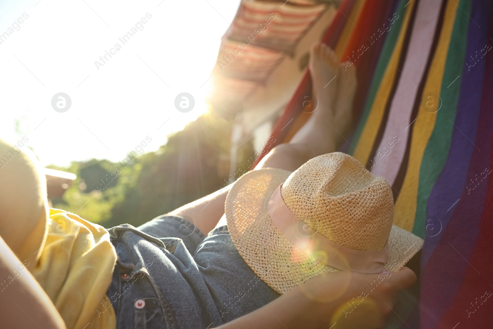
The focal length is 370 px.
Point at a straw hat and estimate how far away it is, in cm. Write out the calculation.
Position in the image: (316, 221)
Edges: (226, 217), (421, 239)
Size in pixels = sqrt((421 - 226)**2 + (239 - 217)**2) = 196 px
Physical size ~ 35.0 cm
Depth = focal length * physical size / size in pixels = 370 * 35.0 / 196 = 66.1 cm
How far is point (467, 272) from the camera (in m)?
0.637
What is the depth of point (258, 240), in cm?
67.6
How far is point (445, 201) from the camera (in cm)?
73.8
